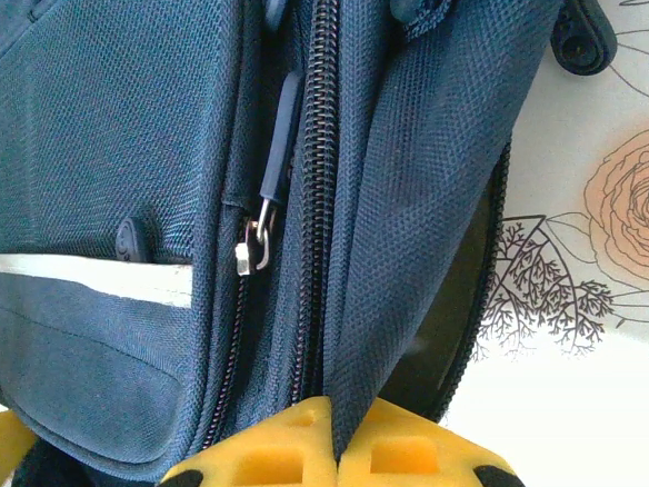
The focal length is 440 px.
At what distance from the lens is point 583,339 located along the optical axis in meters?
0.113

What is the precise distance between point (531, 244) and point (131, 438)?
13.2 cm

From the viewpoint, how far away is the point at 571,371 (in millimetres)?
115

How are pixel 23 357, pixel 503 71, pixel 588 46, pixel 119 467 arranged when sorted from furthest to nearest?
pixel 23 357
pixel 119 467
pixel 588 46
pixel 503 71

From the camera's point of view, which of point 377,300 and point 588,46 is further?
point 588,46

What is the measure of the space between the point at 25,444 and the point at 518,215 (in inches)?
8.36

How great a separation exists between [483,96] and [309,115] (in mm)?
35

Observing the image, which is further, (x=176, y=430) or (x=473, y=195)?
(x=176, y=430)

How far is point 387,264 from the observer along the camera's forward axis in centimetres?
7.3

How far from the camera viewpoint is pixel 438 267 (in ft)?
0.241

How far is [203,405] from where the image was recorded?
110mm

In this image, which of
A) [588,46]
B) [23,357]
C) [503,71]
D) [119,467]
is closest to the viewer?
[503,71]

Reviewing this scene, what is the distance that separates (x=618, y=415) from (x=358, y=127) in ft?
0.328

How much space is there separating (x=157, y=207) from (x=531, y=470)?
131 mm

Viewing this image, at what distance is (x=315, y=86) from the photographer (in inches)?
3.39

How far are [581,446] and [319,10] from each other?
0.127 m

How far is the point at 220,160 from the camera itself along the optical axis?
10.0cm

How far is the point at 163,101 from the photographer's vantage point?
0.375 ft

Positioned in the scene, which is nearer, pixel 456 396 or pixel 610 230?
pixel 610 230

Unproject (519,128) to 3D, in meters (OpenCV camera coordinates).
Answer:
(0.054, -0.032, 0.119)

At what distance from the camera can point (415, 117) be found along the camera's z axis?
77 mm

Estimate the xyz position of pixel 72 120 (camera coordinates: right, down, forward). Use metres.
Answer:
(-0.083, -0.041, 0.144)

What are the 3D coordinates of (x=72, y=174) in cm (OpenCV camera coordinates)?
(-8.5, -2.4, 14.7)
